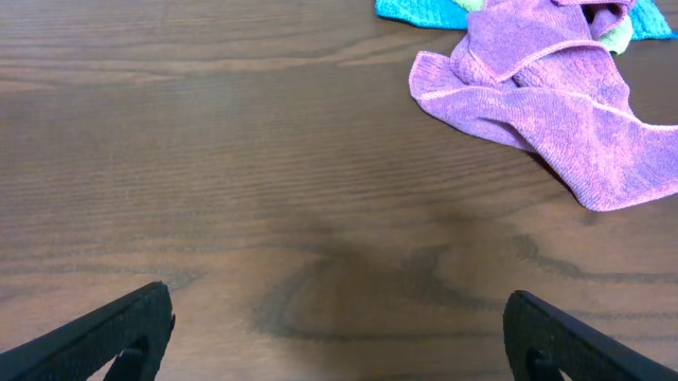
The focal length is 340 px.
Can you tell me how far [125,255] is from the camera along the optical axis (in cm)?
21.9

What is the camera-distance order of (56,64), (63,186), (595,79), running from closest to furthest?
(63,186)
(595,79)
(56,64)

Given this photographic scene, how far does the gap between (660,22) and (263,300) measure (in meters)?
0.466

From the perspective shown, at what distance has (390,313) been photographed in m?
0.203

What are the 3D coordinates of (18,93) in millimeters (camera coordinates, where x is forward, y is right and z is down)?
(292, -272, -82)

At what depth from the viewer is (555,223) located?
23.4 cm

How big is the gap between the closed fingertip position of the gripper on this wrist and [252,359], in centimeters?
12.2

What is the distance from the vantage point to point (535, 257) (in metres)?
0.221

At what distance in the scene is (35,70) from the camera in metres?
0.307

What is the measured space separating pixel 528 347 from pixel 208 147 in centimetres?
24.2

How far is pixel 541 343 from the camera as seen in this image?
0.258 ft

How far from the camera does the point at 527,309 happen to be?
0.280ft

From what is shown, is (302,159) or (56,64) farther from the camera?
(56,64)

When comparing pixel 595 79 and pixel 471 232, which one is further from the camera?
pixel 595 79

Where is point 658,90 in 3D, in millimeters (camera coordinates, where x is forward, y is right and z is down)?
(301, 285, -87)

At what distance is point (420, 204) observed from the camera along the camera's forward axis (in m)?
0.241

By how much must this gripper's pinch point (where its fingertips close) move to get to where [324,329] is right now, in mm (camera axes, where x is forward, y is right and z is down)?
(104, -6, 47)

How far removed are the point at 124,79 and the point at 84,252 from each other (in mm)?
162

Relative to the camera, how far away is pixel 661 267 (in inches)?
8.61

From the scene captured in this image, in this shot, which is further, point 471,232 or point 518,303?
point 471,232

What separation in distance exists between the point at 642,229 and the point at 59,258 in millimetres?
387

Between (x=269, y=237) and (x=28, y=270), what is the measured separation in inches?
5.95

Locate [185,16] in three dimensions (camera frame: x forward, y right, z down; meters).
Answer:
(0.351, -0.154, -0.178)

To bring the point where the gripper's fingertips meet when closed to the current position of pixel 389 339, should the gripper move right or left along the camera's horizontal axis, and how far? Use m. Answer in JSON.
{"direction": "right", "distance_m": 0.031}

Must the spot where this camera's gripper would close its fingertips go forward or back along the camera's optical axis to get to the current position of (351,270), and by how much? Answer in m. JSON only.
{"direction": "forward", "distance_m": 0.122}

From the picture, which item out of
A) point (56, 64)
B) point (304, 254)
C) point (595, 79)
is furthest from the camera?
point (56, 64)

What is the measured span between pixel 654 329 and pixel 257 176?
0.265 m
